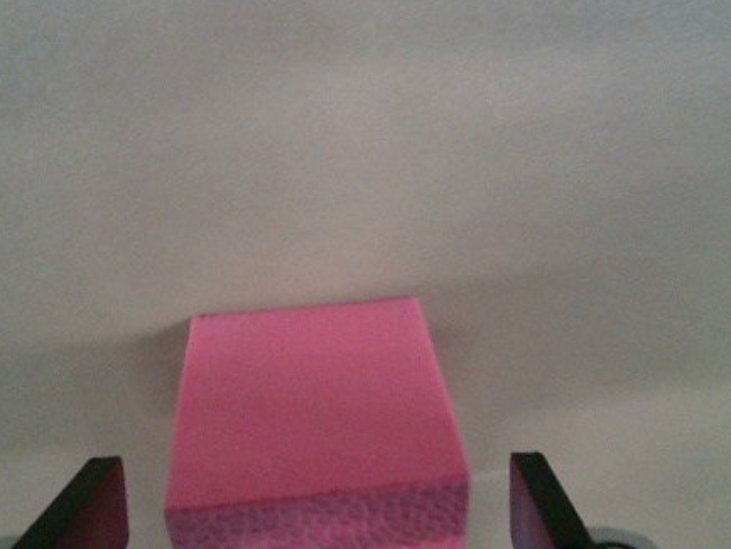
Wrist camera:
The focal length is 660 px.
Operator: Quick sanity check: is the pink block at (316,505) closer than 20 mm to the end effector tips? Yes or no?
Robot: no
